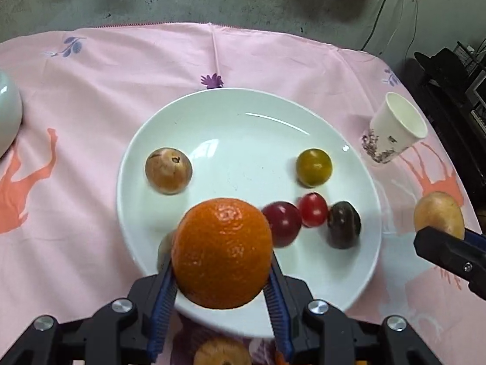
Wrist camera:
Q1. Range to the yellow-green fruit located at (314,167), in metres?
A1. 0.250 metres

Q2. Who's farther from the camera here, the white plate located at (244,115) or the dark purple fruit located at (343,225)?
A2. the white plate

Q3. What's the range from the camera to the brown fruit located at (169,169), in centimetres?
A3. 22.0 centimetres

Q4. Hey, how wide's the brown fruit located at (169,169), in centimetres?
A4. 4.1 centimetres

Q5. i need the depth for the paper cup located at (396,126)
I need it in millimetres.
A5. 252 millimetres

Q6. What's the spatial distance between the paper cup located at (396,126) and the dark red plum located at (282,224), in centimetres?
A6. 18.6 centimetres

